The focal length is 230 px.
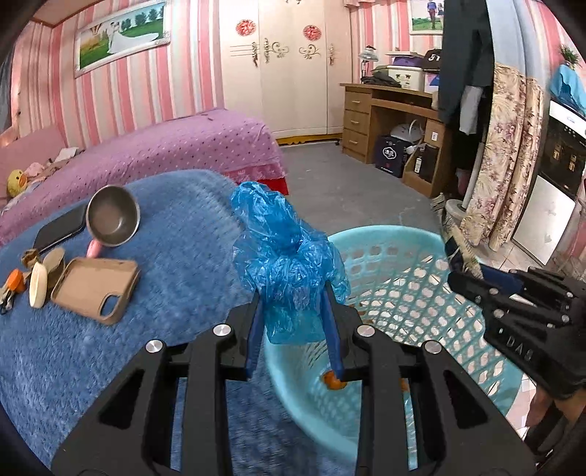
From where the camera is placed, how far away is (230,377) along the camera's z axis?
63mm

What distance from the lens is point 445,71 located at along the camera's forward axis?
0.806 m

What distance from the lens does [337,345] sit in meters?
0.072

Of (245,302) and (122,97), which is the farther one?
(122,97)

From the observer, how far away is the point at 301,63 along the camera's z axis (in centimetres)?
196.3

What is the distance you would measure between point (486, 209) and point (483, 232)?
0.140 m

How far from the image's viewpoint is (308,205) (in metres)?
1.324

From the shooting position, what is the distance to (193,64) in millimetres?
1957

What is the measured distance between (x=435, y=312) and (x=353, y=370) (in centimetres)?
26.5

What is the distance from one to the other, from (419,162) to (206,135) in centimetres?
144.0

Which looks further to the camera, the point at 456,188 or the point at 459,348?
the point at 456,188

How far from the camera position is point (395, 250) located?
0.257m

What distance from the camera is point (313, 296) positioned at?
0.106 m

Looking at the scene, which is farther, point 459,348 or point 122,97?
point 122,97

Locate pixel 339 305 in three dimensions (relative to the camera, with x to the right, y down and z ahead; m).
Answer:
(0.020, 0.031, 0.092)

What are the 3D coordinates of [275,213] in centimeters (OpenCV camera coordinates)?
(-0.9, -1.0, 12.1)

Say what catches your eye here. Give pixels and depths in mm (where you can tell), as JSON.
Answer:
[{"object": "tan phone case", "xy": [96, 289]}, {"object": "dark phone", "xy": [60, 231]}, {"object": "tabletop", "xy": [154, 293], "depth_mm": 175}, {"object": "metal bowl", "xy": [112, 215], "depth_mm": 251}]

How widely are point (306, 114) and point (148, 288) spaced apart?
259.5cm
